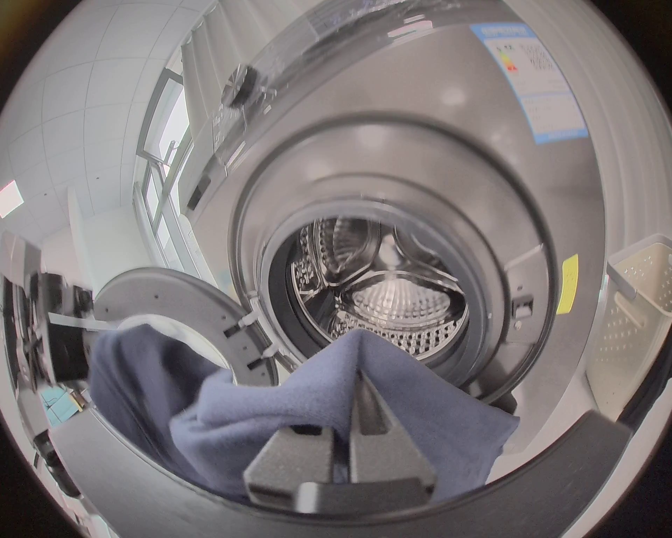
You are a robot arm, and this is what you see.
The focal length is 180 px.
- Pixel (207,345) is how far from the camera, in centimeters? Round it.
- It's 27 centimeters away.
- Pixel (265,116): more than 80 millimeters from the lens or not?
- Yep.
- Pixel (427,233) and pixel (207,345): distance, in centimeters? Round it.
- About 37 centimeters, straight-line.
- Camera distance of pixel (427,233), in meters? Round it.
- Roughly 0.14 meters.
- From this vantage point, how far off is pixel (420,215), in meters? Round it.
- Looks like 0.14 meters.
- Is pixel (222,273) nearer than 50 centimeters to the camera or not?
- Yep.
